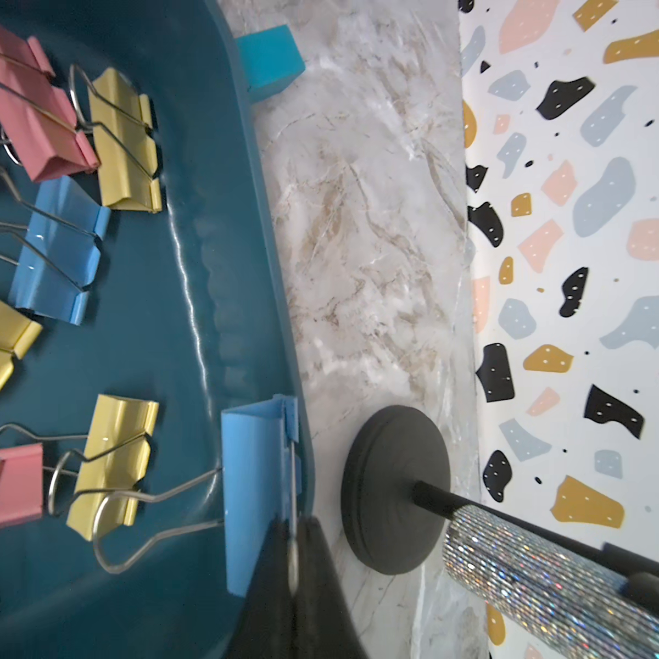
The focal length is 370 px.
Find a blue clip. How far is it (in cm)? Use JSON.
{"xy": [255, 485], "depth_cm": 10.1}
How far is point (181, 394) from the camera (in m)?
0.189
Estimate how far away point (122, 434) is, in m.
0.159
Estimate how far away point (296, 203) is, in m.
0.245
